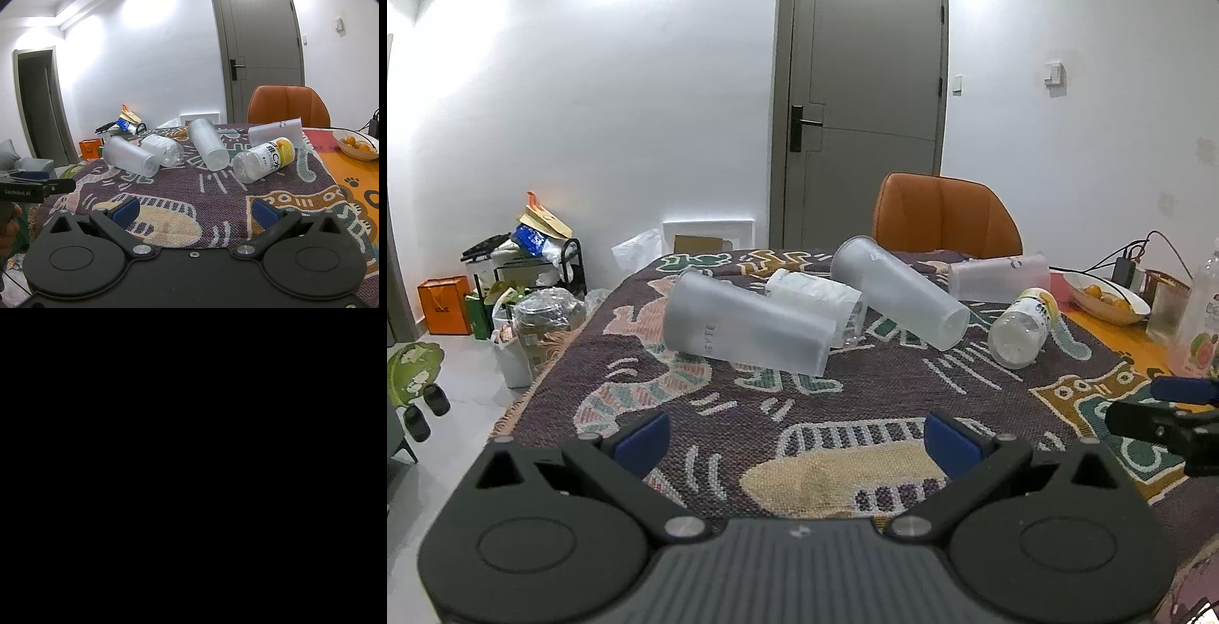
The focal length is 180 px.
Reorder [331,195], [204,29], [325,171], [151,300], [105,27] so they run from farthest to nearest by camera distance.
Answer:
[105,27] > [204,29] > [325,171] > [331,195] > [151,300]

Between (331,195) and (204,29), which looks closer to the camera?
(331,195)

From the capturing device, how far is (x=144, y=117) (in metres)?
2.05

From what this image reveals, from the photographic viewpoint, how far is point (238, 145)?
1.605 ft

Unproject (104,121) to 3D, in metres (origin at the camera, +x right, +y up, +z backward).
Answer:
(-1.256, 0.492, -2.214)

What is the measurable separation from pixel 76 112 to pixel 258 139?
9.145 ft

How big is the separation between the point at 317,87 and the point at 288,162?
1389mm

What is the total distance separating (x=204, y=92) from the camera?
70.00 inches

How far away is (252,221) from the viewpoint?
229mm

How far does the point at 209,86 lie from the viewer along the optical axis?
1.73 metres

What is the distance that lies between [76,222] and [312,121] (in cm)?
99.7

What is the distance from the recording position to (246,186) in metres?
0.31

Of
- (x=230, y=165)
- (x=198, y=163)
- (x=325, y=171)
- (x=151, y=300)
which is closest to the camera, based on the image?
(x=151, y=300)

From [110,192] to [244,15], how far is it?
75.61 inches

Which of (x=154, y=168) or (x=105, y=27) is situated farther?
(x=105, y=27)

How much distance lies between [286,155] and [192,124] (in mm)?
271

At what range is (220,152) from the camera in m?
0.36

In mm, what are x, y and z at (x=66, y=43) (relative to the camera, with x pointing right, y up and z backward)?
(-2007, 1768, -1775)

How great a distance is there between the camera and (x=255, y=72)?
1.56m

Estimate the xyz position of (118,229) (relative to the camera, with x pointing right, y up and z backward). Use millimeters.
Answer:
(-33, -32, -68)

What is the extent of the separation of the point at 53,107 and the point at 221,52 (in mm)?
2560

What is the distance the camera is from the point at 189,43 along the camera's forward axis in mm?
1575

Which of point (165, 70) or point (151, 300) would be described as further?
point (165, 70)
